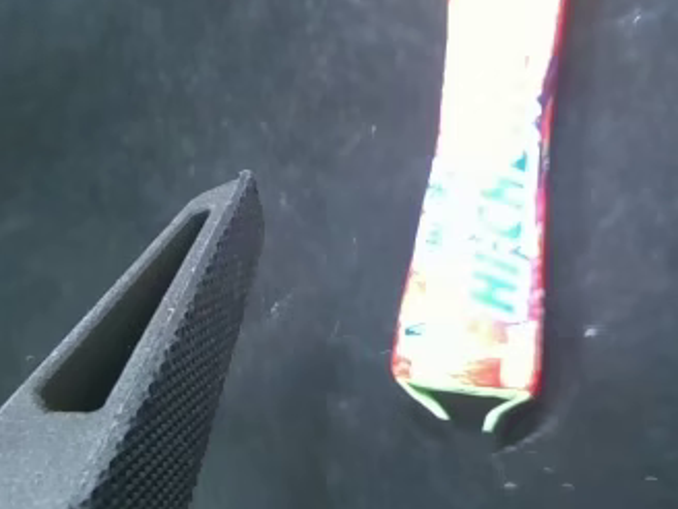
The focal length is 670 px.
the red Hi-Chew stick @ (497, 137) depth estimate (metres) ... 0.137
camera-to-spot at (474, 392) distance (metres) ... 0.131
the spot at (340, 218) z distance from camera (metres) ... 0.167
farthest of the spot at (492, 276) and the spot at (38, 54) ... spot at (38, 54)
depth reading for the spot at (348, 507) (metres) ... 0.152
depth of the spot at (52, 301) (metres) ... 0.181
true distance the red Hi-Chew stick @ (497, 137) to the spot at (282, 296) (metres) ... 0.064
